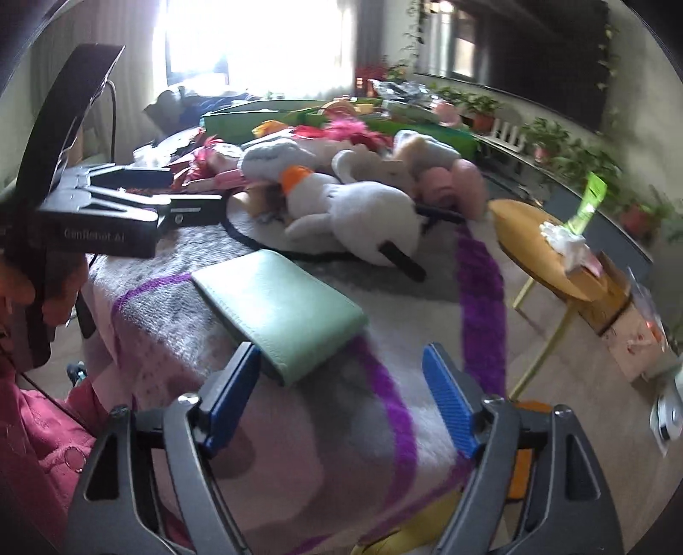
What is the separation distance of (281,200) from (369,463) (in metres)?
0.24

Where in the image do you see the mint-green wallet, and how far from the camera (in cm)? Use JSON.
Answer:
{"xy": [278, 312], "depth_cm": 13.8}

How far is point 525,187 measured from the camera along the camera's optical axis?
1.28m

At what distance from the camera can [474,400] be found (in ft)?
0.23

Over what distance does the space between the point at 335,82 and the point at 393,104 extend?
101.61 inches

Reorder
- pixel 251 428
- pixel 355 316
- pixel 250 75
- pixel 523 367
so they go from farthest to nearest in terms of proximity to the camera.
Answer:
pixel 250 75, pixel 523 367, pixel 355 316, pixel 251 428

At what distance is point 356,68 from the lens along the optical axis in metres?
2.10

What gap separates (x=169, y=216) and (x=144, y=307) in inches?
3.86

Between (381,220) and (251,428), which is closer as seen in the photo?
(251,428)

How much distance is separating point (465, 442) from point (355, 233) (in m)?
0.14

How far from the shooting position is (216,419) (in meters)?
0.07

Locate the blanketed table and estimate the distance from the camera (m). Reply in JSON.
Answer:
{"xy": [325, 436], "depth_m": 0.114}

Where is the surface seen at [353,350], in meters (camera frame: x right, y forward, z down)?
(0.005, 0.150, 0.042)

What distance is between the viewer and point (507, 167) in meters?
1.38

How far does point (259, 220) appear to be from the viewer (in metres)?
0.25

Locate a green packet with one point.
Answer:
(591, 201)

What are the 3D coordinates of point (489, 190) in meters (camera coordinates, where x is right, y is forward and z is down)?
(0.867, 1.335, -0.531)

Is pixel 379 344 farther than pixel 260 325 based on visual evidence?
Yes

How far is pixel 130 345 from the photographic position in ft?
0.46

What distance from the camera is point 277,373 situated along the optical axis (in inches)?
4.57
